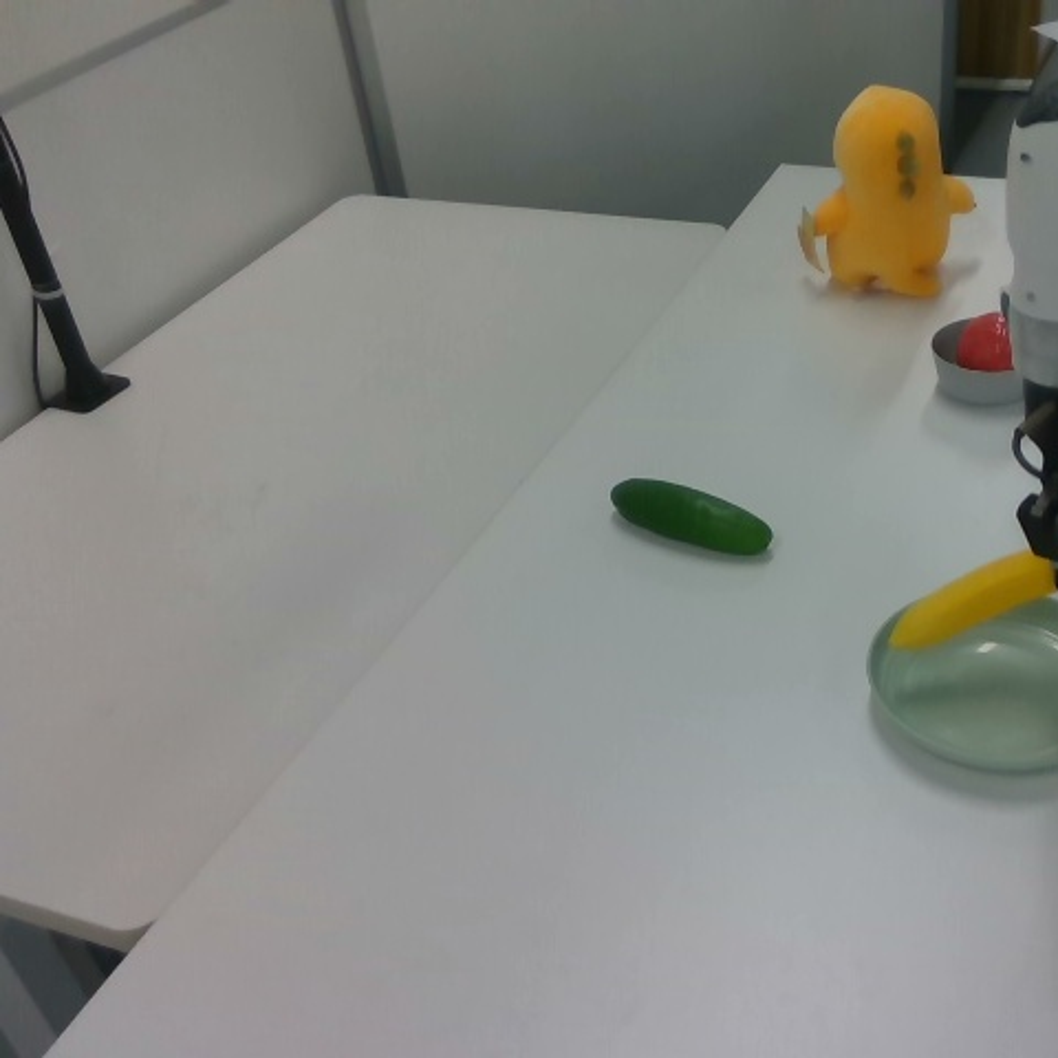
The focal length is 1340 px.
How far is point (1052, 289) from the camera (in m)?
0.83
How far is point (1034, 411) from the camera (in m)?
0.90
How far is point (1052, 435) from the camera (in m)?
0.89
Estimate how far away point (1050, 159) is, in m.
0.78
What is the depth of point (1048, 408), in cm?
88.5
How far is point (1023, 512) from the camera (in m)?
0.91
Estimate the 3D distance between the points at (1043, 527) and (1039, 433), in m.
0.06
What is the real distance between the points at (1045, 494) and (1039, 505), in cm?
1.0
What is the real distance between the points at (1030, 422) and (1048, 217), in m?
0.16
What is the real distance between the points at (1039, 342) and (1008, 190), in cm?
9.7
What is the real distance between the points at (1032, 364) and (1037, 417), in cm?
4.5
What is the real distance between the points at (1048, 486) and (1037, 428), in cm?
4.0
